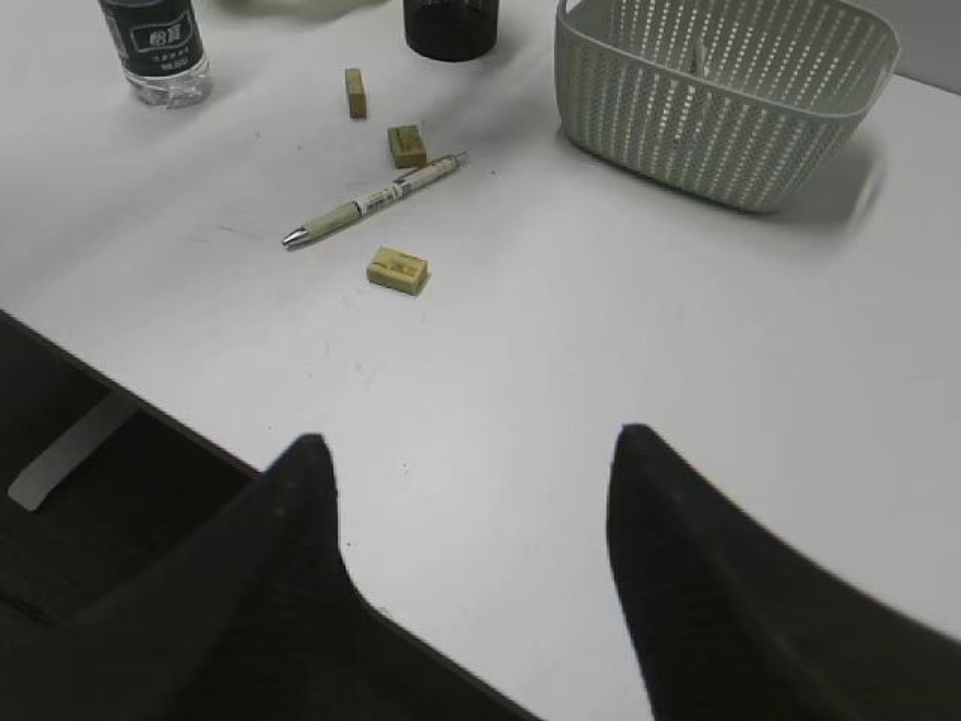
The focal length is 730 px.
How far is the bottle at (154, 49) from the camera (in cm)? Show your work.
Actual size ≈ 5.5 cm
Edges: (120, 59), (198, 37)
Size in pixels = √((198 − 120)² + (59 − 37)²) = 81 px
Depth = focal length × actual size ÷ size in pixels = 730 × 5.5 ÷ 81 = 49.6 cm
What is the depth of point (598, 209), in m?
0.496
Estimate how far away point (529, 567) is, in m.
0.342
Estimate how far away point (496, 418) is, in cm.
39.1
